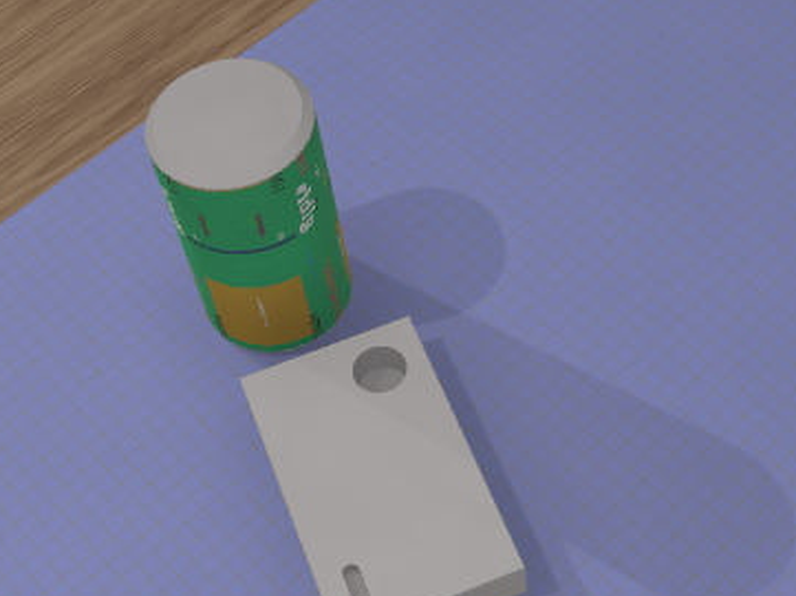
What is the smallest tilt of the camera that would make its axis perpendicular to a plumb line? 55°
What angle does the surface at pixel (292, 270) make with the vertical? 0°
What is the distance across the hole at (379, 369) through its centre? 23 millimetres
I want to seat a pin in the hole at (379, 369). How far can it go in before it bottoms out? 17 millimetres
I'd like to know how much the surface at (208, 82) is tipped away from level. 0°
